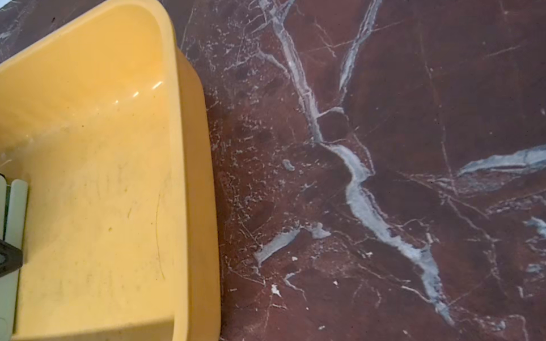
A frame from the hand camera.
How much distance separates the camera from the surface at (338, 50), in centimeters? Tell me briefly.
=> The depth of the surface at (338, 50) is 27.3 cm.
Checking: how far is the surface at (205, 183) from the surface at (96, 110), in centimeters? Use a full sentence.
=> The segment joining the surface at (205, 183) and the surface at (96, 110) has a length of 16.2 cm.
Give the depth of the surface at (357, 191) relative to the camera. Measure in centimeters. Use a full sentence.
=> The camera sees the surface at (357, 191) at a depth of 23.9 cm.
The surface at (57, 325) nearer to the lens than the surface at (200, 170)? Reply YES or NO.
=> NO
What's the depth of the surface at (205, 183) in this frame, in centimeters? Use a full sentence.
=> The surface at (205, 183) has a depth from the camera of 23.3 cm.
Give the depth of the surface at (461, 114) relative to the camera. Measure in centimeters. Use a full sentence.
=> Seen from the camera, the surface at (461, 114) lies at a depth of 23.4 cm.
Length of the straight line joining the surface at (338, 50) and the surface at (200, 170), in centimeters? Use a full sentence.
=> The actual distance between the surface at (338, 50) and the surface at (200, 170) is close to 11.9 cm.
